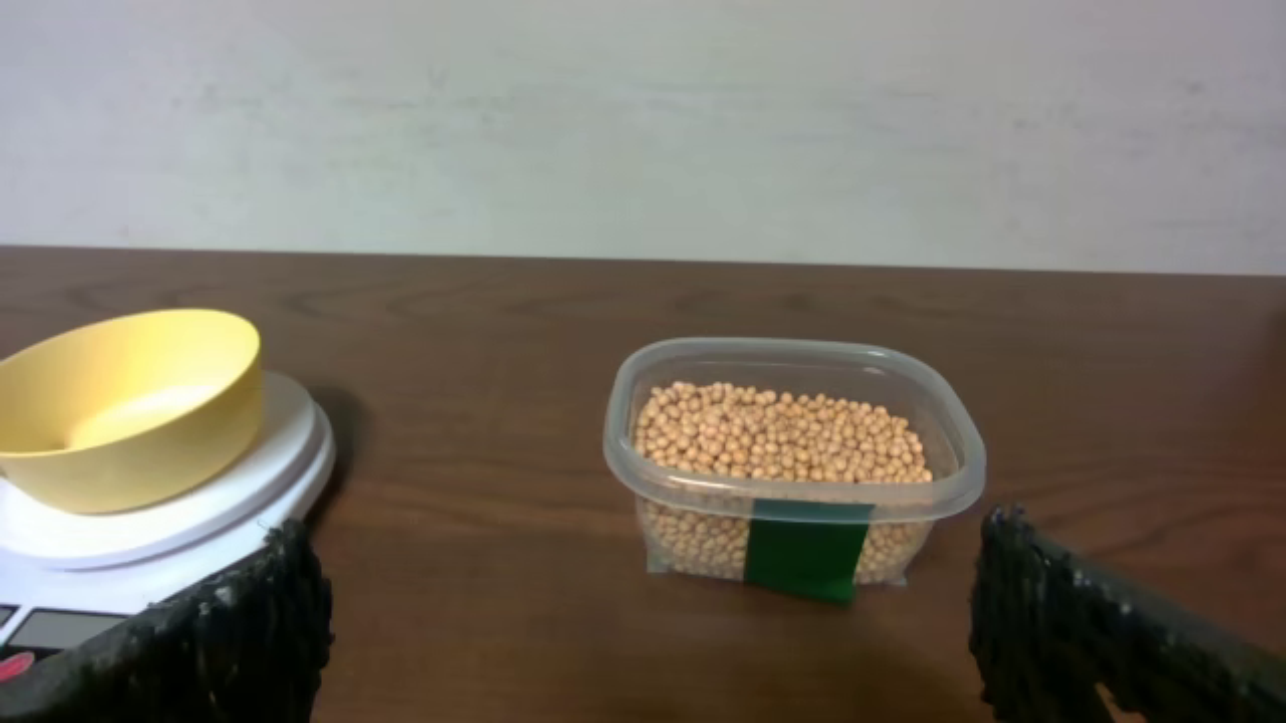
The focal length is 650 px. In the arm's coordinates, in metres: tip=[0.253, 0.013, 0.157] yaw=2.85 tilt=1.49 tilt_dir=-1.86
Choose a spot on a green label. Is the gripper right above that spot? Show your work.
Green label: pixel (808, 553)
Spot straight below the gripper: below the picture
Gap right in the picture: about 0.069 m
Gap up in the picture: about 0.132 m
Picture right, in the arm's axes = (cos(yaw), sin(yaw)) = (cos(2.85), sin(2.85)) = (-0.958, 0.287)
Picture up, in the arm's axes = (-sin(yaw), cos(yaw)) = (-0.287, -0.958)
Move = gap right * picture right + gap up * picture up = 0.069 * (-0.958, 0.287) + 0.132 * (-0.287, -0.958) = (-0.104, -0.107) m
Target = tip + move = (0.253, 0.013) + (-0.104, -0.107) = (0.149, -0.094) m
Distance to move = sqrt((-0.104)^2 + (-0.107)^2) = 0.149 m
Lined up (within 0.02 m)? 0.149 >= 0.02, so no
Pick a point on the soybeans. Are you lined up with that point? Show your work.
Soybeans: pixel (782, 434)
Spot straight below the gripper: below the picture
Gap right in the picture: about 0.065 m
Gap up in the picture: about 0.182 m
Picture right, in the arm's axes = (cos(yaw), sin(yaw)) = (cos(2.85), sin(2.85)) = (-0.958, 0.287)
Picture up, in the arm's axes = (-sin(yaw), cos(yaw)) = (-0.287, -0.958)
Move = gap right * picture right + gap up * picture up = 0.065 * (-0.958, 0.287) + 0.182 * (-0.287, -0.958) = (-0.115, -0.156) m
Target = tip + move = (0.253, 0.013) + (-0.115, -0.156) = (0.138, -0.143) m
Distance to move = sqrt((-0.115)^2 + (-0.156)^2) = 0.194 m
Lined up (within 0.02 m)? 0.194 >= 0.02, so no
